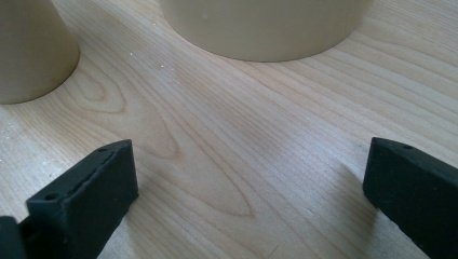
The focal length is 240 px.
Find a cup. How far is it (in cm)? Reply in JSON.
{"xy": [246, 29], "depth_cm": 10.9}
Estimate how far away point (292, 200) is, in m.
0.094
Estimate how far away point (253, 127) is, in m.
0.108
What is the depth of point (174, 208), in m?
0.093
